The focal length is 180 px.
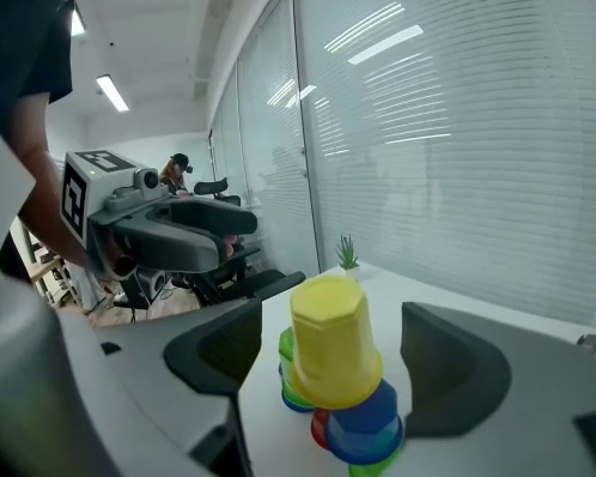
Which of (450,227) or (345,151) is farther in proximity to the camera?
(345,151)

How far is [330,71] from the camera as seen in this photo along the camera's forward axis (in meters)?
0.505

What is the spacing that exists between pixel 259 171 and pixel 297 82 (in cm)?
76.5

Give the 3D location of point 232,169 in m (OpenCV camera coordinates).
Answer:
(-0.810, -0.814, 2.080)

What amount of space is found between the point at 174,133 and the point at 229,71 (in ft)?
9.161

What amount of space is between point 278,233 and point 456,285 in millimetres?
1103

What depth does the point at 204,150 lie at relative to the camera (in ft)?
11.999

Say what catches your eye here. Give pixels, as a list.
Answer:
- blue cup (366, 423)
- yellow cup (330, 351)

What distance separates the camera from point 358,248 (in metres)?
0.681

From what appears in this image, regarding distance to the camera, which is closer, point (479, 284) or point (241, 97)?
point (479, 284)

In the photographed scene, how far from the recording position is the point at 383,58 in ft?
1.098

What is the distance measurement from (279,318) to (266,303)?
0.225 feet

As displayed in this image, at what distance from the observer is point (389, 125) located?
413 millimetres

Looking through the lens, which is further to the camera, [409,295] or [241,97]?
[241,97]

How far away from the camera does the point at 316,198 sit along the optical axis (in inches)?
31.99

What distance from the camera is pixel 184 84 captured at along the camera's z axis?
104.47 inches

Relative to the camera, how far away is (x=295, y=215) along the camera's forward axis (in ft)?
3.308

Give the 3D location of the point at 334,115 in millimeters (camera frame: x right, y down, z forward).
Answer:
(124, -453, 568)
